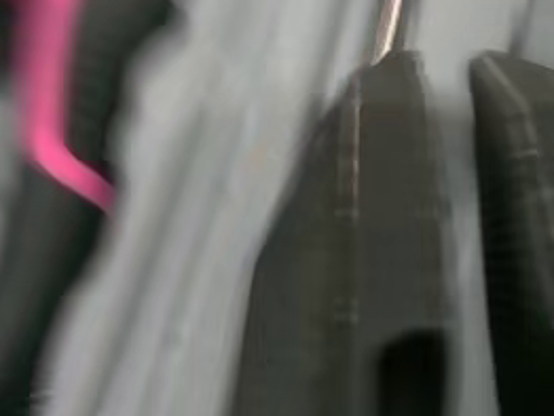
I want to know how far the surface at (523, 89) is from the camera. Answer: Roughly 74 millimeters
Quick one: the surface at (165, 248) nearer the lens than the surface at (377, 222)? (Y/N) Answer: N
Is the surface at (132, 161) out past 260 millimeters from the camera? (Y/N) Answer: N
From the viewpoint of this shot, is the surface at (263, 260) under 100 millimeters away? (Y/N) Answer: Y
What depth does the camera see the surface at (159, 252) at? Answer: Roughly 124 millimeters
Tell me the distance from the viewpoint to the surface at (404, 180). Answer: Roughly 67 millimeters
